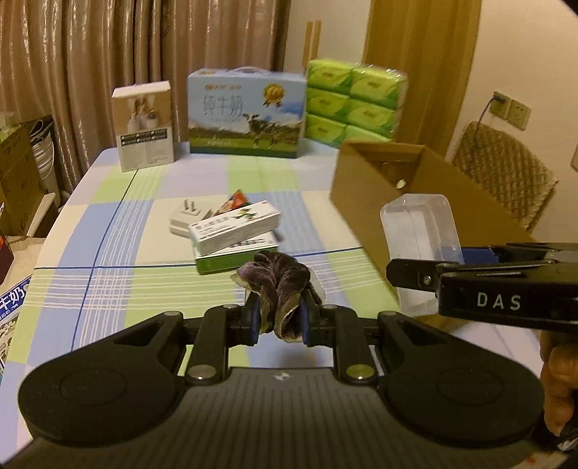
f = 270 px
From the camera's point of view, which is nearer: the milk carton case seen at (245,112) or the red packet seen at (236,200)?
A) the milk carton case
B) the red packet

B

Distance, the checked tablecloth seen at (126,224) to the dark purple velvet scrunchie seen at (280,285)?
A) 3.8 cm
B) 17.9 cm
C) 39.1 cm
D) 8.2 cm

C

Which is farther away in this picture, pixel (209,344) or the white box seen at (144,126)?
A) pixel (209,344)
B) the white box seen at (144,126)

B

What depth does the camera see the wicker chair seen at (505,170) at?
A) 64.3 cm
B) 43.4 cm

A

